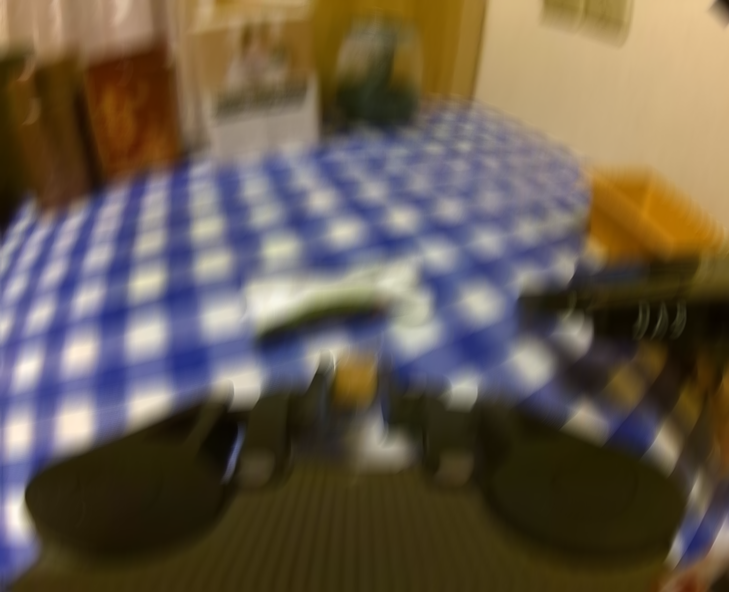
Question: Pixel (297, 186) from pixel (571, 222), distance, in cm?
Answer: It's about 29.5 centimetres.

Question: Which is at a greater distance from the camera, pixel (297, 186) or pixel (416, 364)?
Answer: Pixel (297, 186) is deeper.

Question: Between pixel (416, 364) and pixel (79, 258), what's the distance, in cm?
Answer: Roughly 30.2 centimetres.

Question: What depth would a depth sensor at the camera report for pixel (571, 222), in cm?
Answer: It's about 31.1 centimetres away.

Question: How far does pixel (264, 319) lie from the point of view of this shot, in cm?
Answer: 18.9 centimetres from the camera.

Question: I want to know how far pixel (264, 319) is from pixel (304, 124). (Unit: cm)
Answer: Looks like 27.8 centimetres.

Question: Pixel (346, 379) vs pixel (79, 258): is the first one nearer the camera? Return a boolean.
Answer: true

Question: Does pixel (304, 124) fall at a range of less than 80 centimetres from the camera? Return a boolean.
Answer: true

